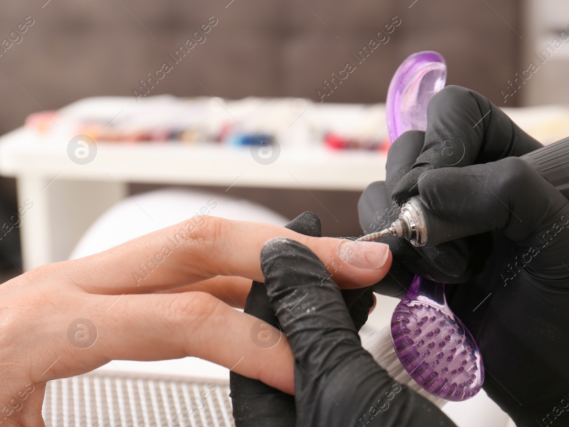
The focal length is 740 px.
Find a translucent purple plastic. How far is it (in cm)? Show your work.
Location: (427, 301)
Edges: (409, 57), (441, 398)
Span in the image = √((441 - 409)² + (398 - 57)²) = 342 px
Actual span ≈ 9.0 cm
Distance from the camera = focal length × actual span / span in the image = 740 × 9.0 / 342 = 19.5 cm
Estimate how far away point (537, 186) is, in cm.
17.7
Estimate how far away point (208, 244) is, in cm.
18.2
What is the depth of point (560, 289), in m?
0.188
